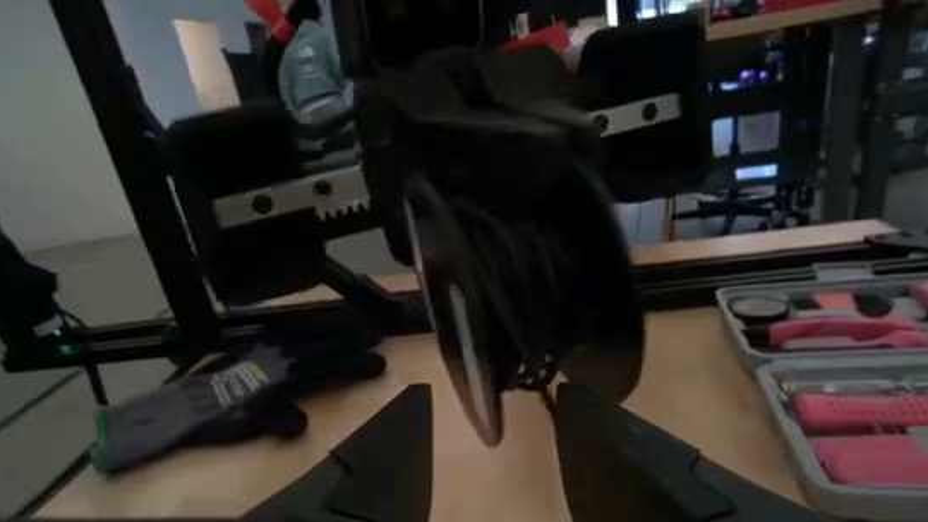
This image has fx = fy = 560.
How far must I push the gripper forward so the fingertips line up with the tool case at (860, 344) (cm)? A rough figure will do. Leave out the unit. 25
Identify whether the tool case at (860, 344) is left or right of the gripper in the image. right
